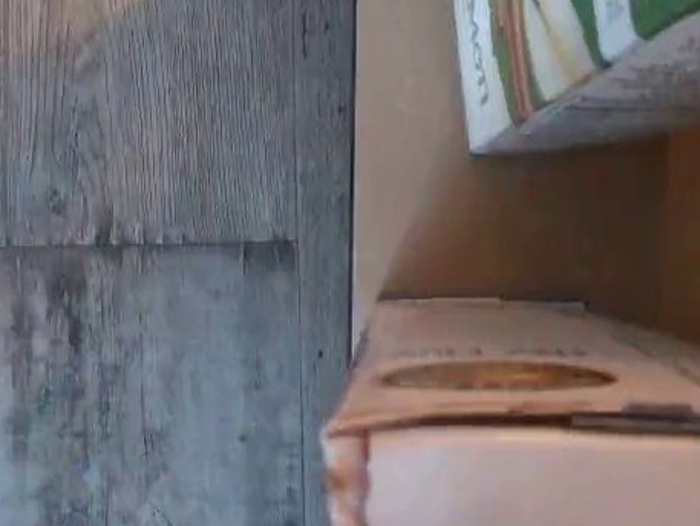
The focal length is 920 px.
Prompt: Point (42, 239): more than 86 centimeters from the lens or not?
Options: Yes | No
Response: No

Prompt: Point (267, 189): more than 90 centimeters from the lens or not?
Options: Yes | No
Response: No

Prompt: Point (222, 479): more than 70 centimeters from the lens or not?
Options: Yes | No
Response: No

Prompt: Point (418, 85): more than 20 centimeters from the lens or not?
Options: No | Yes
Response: Yes

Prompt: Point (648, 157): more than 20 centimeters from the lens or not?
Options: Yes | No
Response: Yes

